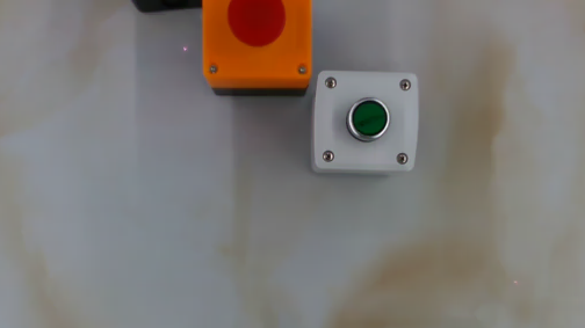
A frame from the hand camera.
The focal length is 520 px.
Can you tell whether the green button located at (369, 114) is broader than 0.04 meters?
no
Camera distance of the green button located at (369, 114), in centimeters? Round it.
36
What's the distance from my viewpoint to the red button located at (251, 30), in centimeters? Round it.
36
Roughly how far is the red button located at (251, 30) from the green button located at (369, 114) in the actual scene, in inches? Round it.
4
